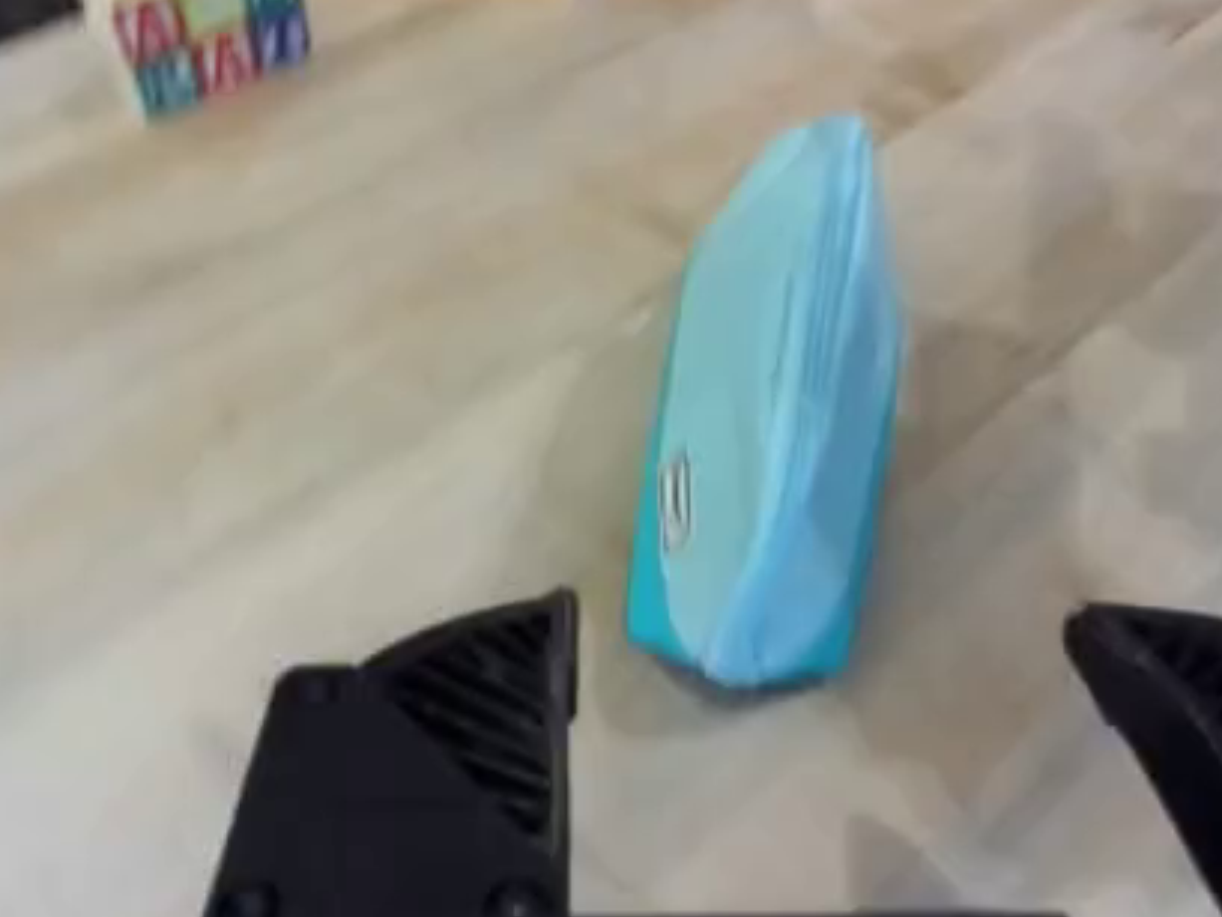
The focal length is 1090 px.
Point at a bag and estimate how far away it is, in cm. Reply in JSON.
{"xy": [769, 461], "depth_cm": 30.5}
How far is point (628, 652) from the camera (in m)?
0.372
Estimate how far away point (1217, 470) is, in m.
0.442
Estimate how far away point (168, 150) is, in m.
0.480
